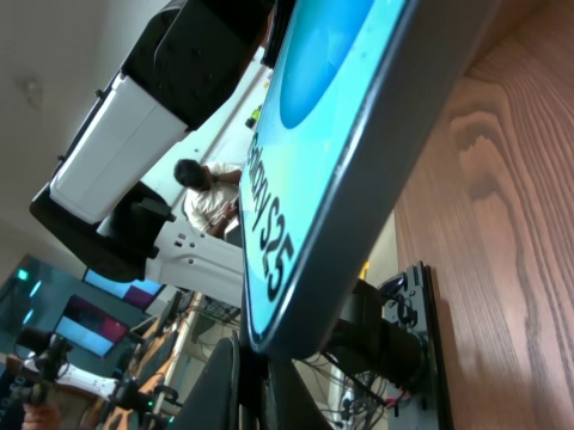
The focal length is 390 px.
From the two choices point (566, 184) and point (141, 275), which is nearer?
point (141, 275)

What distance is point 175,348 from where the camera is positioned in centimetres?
144.9

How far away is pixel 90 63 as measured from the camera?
8.155 ft

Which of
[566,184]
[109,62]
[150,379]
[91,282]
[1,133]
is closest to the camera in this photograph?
[566,184]

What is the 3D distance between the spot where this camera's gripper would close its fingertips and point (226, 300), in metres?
0.320

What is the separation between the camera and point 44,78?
2540 millimetres

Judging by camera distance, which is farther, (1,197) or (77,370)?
(1,197)

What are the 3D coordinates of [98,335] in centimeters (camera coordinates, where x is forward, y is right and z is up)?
(197.7, -100.4, -64.1)

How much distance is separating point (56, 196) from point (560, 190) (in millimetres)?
524

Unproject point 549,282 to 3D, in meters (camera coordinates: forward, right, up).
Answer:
(0.414, 0.264, -0.068)

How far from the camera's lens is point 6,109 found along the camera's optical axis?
265.3 centimetres

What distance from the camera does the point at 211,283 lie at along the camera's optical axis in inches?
15.43

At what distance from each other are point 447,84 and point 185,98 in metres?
0.209

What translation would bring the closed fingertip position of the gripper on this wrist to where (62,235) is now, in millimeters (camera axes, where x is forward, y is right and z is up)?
(246, -198, 15)

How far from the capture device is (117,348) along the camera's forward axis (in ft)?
6.846

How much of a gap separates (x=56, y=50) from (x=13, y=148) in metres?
0.933

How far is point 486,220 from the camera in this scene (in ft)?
1.736

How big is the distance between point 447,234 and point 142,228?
0.423 metres

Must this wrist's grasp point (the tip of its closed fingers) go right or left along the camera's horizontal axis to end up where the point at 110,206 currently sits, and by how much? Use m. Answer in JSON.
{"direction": "left", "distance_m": 0.144}

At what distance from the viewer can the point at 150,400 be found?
127.4cm

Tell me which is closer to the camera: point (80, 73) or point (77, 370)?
point (77, 370)

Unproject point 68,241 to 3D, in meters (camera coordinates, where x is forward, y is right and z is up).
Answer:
(0.344, -0.204, -0.025)

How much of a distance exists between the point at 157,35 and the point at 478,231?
472mm

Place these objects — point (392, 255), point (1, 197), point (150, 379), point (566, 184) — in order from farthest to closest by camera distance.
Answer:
point (1, 197) > point (150, 379) > point (392, 255) > point (566, 184)

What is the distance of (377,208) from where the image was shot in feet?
0.136

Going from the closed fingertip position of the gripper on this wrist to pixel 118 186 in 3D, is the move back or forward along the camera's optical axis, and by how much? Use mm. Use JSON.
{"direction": "forward", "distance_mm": 208}

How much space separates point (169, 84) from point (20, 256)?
4.069 meters
